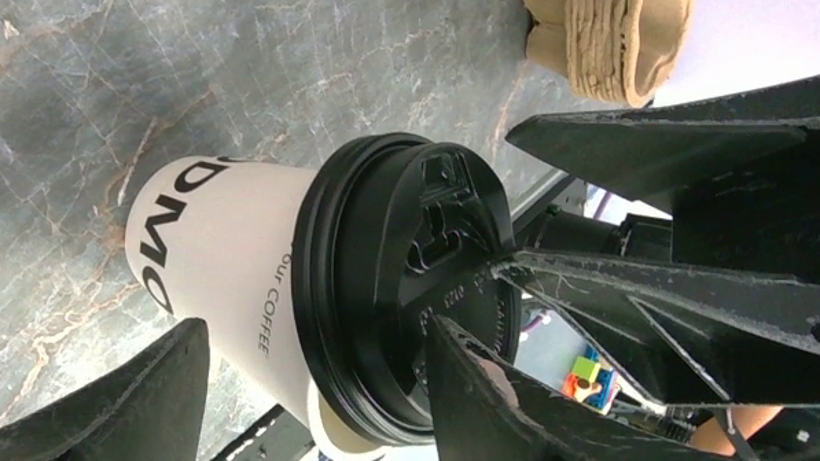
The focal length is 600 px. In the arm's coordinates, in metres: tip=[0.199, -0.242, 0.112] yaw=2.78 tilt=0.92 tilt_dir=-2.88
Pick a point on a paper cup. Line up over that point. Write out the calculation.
Paper cup: pixel (217, 205)
Where the gripper would land: (314, 329)
Gap right in the picture ≈ 0.010 m (measured in the arm's xy plane; from this camera angle, the point appears left of the landing spot)
Gap up in the picture ≈ 0.020 m
Picture right, in the arm's axes = (cos(yaw), sin(yaw)) = (cos(2.78), sin(2.78)) = (-0.935, 0.354)
Picture up, in the arm's axes = (-sin(yaw), cos(yaw)) = (-0.354, -0.935)
Move = gap right * picture right + gap up * picture up = 0.010 * (-0.935, 0.354) + 0.020 * (-0.354, -0.935) = (-0.016, -0.015) m
Goal = tip + move = (0.199, -0.242) + (-0.016, -0.015) = (0.183, -0.257) m
Length of the move = sqrt((-0.016)^2 + (-0.015)^2) = 0.022 m
Lined up to begin with (within 0.02 m)? 0.022 >= 0.02, so no
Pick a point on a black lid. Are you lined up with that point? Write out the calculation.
Black lid: pixel (404, 218)
Where the gripper would land: (314, 329)
Gap right in the picture ≈ 0.017 m
Gap up in the picture ≈ 0.028 m
Picture right, in the arm's axes = (cos(yaw), sin(yaw)) = (cos(2.78), sin(2.78)) = (-0.935, 0.354)
Picture up, in the arm's axes = (-sin(yaw), cos(yaw)) = (-0.354, -0.935)
Move = gap right * picture right + gap up * picture up = 0.017 * (-0.935, 0.354) + 0.028 * (-0.354, -0.935) = (-0.026, -0.020) m
Goal = tip + move = (0.199, -0.242) + (-0.026, -0.020) = (0.173, -0.262) m
Length of the move = sqrt((-0.026)^2 + (-0.020)^2) = 0.033 m
Lined up (within 0.02 m)? 0.033 >= 0.02, so no
